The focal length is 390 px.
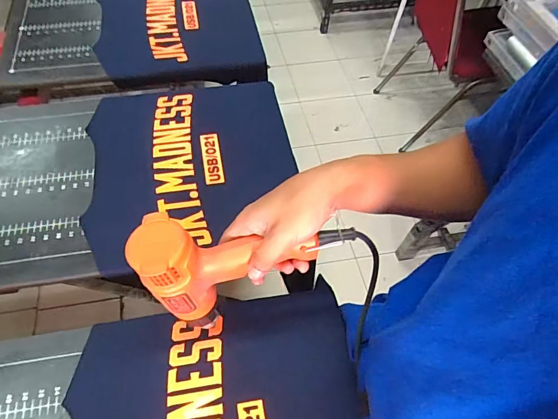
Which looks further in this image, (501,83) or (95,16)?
(501,83)

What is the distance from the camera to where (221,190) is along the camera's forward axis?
27.88 inches

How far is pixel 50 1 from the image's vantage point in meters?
1.02

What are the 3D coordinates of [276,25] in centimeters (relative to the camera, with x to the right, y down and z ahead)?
(-2.6, -125.4, 269.1)

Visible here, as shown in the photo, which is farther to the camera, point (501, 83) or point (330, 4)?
point (330, 4)

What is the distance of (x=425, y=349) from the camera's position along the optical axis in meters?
0.32

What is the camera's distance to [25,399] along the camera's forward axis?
0.49 m

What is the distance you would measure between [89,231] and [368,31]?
2556 mm

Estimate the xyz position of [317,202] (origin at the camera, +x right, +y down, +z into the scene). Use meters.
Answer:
(0.035, -0.006, 0.372)

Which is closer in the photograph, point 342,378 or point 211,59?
point 342,378

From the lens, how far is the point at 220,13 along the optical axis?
99.5cm

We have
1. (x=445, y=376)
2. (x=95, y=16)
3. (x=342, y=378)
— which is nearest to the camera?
(x=445, y=376)

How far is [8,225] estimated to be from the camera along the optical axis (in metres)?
0.63

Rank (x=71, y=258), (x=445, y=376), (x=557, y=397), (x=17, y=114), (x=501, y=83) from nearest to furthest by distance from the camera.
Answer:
(x=557, y=397)
(x=445, y=376)
(x=71, y=258)
(x=17, y=114)
(x=501, y=83)

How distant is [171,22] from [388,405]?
3.244ft

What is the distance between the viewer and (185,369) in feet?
1.73

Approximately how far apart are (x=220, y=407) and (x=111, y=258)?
0.28 m

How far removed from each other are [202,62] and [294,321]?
652 millimetres

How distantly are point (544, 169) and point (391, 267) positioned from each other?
1.46 meters

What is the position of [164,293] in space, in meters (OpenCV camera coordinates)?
(-0.118, 0.085, 0.393)

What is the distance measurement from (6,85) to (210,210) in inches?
22.69

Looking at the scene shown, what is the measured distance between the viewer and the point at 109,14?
0.97 meters

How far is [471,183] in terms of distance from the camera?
1.423ft
